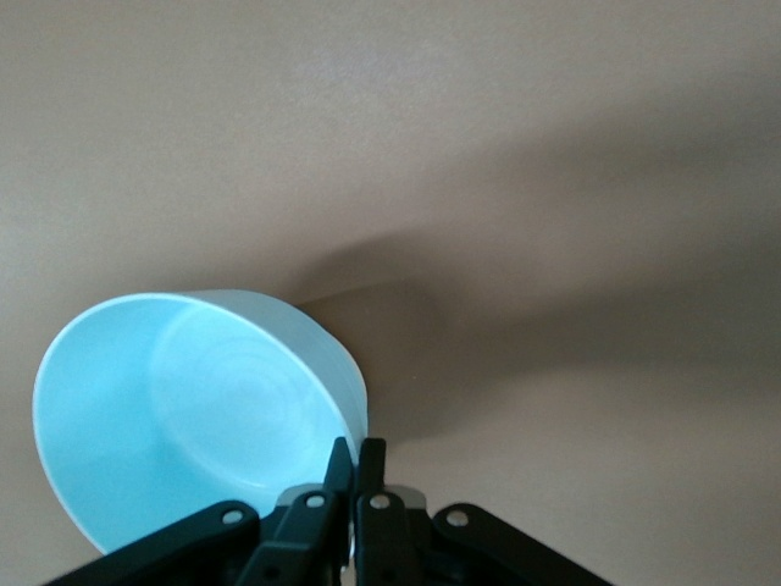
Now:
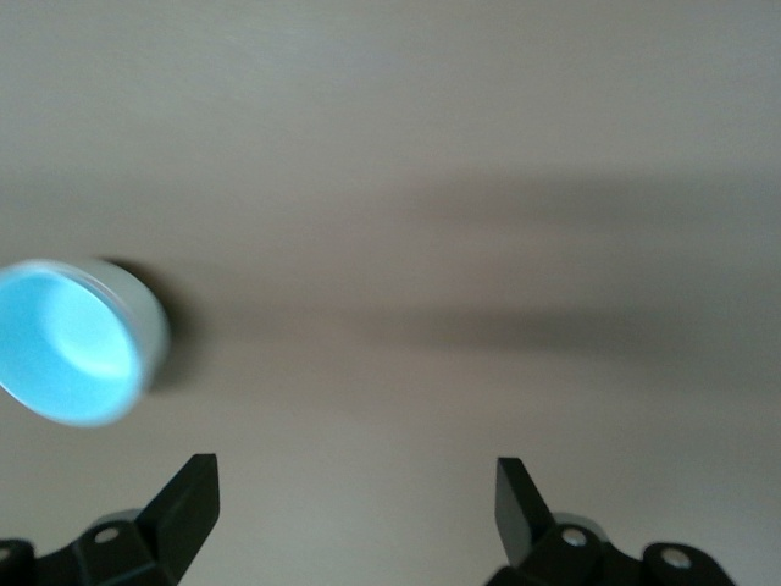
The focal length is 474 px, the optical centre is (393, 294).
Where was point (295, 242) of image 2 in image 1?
[523, 186]
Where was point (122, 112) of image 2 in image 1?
[245, 77]
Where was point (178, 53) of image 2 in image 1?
out of view
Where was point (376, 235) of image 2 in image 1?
[659, 133]
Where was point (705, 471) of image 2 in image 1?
out of view
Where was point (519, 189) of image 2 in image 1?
out of view
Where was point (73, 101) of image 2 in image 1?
[184, 86]
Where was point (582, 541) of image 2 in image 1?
on the gripper
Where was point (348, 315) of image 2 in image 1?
[627, 280]
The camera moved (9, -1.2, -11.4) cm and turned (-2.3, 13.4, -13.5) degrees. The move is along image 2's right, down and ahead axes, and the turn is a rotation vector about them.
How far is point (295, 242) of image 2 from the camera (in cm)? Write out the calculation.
In image 1: (523, 186)
Lens distortion: small
With the camera's turn undone = (523, 186) rotated by (2.3, -13.4, 13.5) degrees = (433, 190)
Parallax in x = 433 - 295 = 138 px
Pixels from centre = 433 - 393 = 40 px
Depth = (focal length × move right - pixels from centre × move ahead) / parallax = (474 × 9 - 40 × (-11.4)) / 138 = (4266 - (-456)) / 138 = 4722 / 138 = 34.2 cm
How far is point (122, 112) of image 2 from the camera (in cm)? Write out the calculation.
In image 1: (245, 77)
Lens distortion: small
With the camera's turn undone = (245, 77) rotated by (2.3, -13.4, 13.5) degrees = (174, -15)
Parallax in y = -15 - 112 = -127 px
Pixels from centre = -15 - 294 = -309 px
Depth = (focal length × move down - pixels from centre × move ahead) / parallax = (474 × (-1.2) - (-309) × (-11.4)) / (-127) = (-568.8 - 3522.6) / (-127) = -4091.4 / (-127) = 32.2 cm
